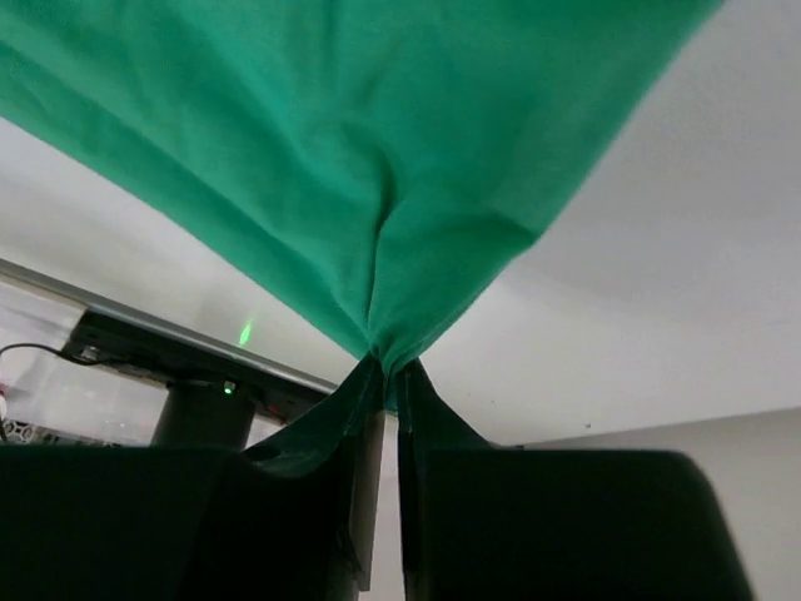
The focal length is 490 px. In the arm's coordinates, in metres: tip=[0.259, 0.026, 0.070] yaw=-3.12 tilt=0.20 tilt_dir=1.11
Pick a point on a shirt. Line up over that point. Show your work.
Shirt: pixel (362, 150)
Spot straight below the gripper: (399, 302)
Error right in the image ≈ -0.014 m
Error up in the image ≈ 0.032 m
Image right, in the arm's axes = (cos(yaw), sin(yaw)) = (cos(-3.12), sin(-3.12)) = (-1.000, -0.022)
Image up, in the arm's axes = (-sin(yaw), cos(yaw)) = (0.022, -1.000)
Move = error right · image right + error up · image up = -0.014 · (-1.000, -0.022) + 0.032 · (0.022, -1.000) = (0.015, -0.032) m
Goal = tip + move = (0.259, 0.026) + (0.015, -0.032) = (0.274, -0.006) m
Distance to move = √(0.015² + (-0.032)²) = 0.035 m
Lined up before moving (within 0.02 m)? 0.035 ≥ 0.02, so no
